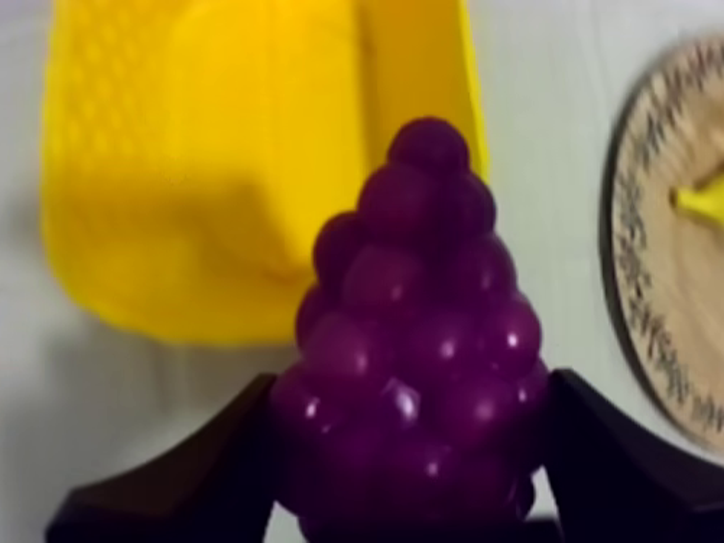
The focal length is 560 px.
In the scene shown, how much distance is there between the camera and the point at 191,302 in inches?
11.19

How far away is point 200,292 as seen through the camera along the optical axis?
0.987 ft

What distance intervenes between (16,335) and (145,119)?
171 mm

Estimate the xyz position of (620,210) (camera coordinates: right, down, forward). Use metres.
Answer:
(0.161, -0.039, 0.323)

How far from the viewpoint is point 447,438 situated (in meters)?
0.105

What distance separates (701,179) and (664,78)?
0.075 meters

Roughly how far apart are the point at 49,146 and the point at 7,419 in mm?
221

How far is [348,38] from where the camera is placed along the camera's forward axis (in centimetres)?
33.2

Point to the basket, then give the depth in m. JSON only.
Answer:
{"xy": [204, 174], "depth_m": 0.328}

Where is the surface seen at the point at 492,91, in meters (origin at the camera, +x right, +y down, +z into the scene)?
(0.081, -0.115, 0.336)

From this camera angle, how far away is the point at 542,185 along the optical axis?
1.098ft

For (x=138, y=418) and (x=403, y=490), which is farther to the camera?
(x=138, y=418)

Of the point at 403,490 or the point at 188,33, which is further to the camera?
the point at 188,33

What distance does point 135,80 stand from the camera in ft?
0.973

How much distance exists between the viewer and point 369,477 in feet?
0.342

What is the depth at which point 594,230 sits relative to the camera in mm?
334

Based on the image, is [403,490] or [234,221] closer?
[403,490]

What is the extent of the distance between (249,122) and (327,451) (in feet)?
0.866

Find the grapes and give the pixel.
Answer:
(415, 377)
